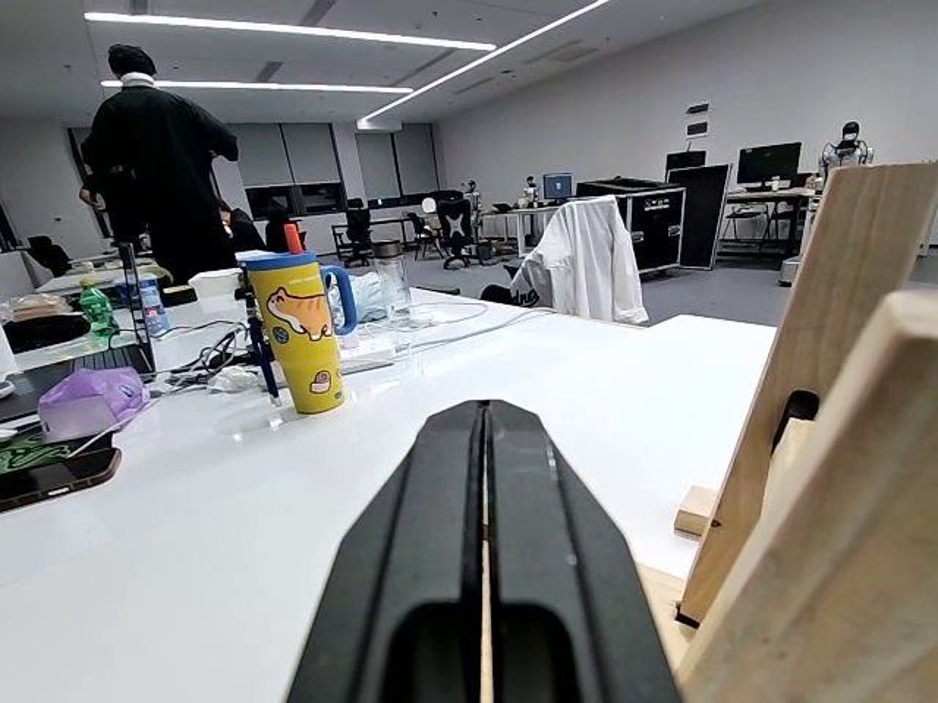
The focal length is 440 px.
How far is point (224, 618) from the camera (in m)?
0.305
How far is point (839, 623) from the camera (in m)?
0.075
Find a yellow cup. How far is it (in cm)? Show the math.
Location: (287, 284)
Edges: (291, 256), (338, 405)
Span in pixels = √((338 − 291)² + (405 − 256)²) = 156 px
True span ≈ 20.6 cm
Depth = focal length × true span ÷ span in pixels = 440 × 20.6 ÷ 156 = 58.1 cm
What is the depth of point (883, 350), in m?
0.058
